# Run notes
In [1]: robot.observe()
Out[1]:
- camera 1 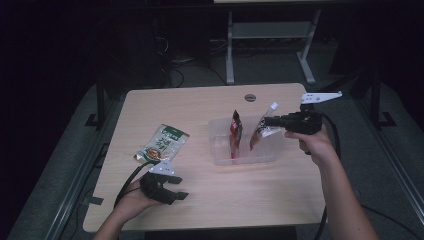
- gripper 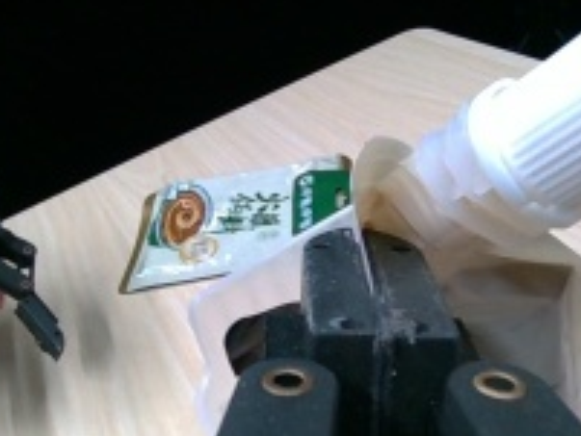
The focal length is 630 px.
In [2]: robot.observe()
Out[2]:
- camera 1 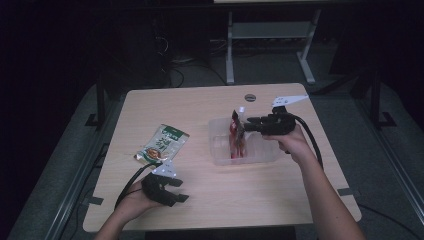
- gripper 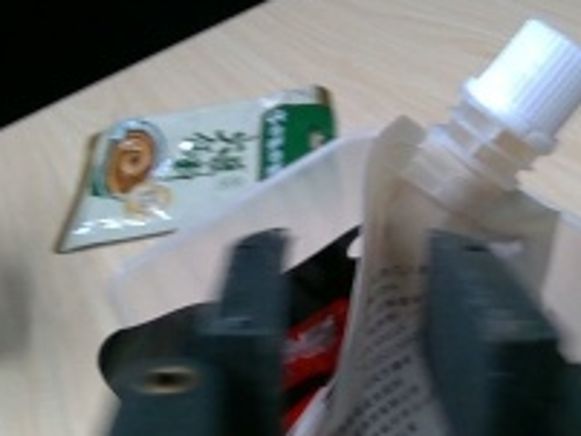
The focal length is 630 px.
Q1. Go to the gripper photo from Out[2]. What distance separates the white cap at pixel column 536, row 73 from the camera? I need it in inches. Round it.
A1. 4 inches

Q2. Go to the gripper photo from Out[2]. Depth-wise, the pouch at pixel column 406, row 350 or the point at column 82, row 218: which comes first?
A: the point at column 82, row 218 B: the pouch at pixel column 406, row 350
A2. B

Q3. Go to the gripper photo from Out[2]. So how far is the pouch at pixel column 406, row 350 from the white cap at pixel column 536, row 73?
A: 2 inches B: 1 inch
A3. A

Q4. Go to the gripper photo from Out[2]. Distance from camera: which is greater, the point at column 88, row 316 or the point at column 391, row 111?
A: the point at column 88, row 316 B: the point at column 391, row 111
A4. B

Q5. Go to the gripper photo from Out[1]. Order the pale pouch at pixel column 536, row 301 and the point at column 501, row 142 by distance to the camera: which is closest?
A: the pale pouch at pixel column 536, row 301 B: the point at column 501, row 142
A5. B

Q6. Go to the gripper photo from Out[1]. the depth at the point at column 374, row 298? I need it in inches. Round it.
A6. 3 inches

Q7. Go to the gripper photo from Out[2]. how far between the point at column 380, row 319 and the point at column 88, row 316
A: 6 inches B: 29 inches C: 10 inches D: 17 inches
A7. C

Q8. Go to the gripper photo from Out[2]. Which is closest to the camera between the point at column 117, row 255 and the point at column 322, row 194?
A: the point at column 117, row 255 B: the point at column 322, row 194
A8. B

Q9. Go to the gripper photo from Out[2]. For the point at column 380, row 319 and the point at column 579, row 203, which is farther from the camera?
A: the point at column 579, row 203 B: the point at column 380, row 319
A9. A

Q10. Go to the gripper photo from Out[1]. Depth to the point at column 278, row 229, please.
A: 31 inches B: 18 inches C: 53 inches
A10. B

